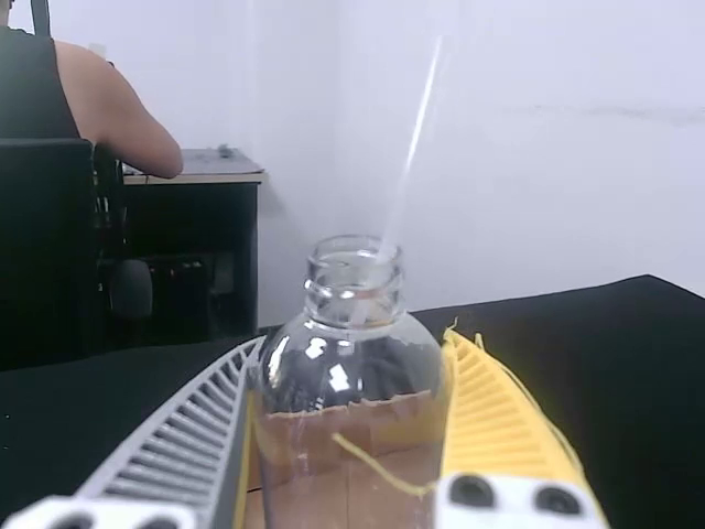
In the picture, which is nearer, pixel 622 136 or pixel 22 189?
pixel 22 189

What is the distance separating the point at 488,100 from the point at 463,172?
164mm

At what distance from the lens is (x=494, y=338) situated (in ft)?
1.782

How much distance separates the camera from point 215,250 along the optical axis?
1872 millimetres

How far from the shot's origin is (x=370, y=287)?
106 millimetres

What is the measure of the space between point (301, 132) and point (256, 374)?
176.1cm

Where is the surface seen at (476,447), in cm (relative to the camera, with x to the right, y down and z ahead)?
(2.5, 3.4, 9.1)

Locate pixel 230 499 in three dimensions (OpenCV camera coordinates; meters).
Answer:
(-0.019, 0.041, 0.086)

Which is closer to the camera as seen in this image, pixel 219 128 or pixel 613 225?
pixel 613 225

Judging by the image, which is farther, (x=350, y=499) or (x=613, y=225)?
(x=613, y=225)

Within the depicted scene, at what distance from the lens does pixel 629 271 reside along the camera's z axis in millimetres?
786

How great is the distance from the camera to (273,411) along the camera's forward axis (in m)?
0.109

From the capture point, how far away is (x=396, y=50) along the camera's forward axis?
4.370 ft

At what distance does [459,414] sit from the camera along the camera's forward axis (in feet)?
0.330

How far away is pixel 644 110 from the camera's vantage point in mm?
748

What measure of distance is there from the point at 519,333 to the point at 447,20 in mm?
852

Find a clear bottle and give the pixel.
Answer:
(344,380)

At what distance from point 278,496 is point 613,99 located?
868 millimetres
